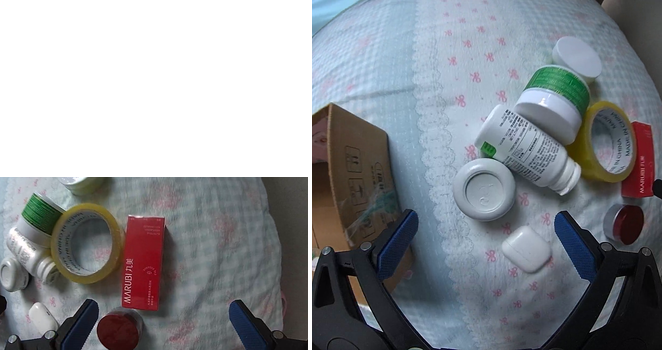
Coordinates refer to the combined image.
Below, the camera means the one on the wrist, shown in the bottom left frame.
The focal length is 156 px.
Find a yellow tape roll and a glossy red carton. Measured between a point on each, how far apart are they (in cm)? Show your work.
Yellow tape roll: pixel (86, 243), depth: about 21.1 cm
Glossy red carton: pixel (143, 261), depth: about 17.6 cm
Gap in the image plane: about 9.4 cm
Depth gap = 21.1 - 17.6 = 3.5 cm
Distance = sqrt(gap in the image plane^2 + depth gap^2) = sqrt(9.4^2 + 3.5^2) = 10.0 cm
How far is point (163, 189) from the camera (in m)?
0.216
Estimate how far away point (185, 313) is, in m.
0.217
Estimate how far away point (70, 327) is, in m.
0.073
